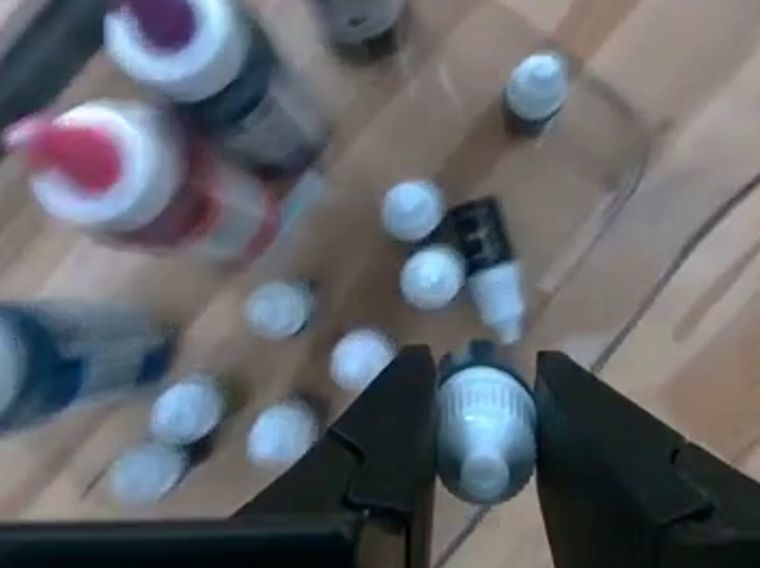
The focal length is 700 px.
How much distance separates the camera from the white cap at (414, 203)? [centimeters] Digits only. 22.6
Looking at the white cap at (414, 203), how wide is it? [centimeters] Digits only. 2.0
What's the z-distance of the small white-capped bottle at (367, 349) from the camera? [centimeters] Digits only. 20.7
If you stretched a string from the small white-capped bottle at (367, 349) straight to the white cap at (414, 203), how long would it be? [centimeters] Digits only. 5.1
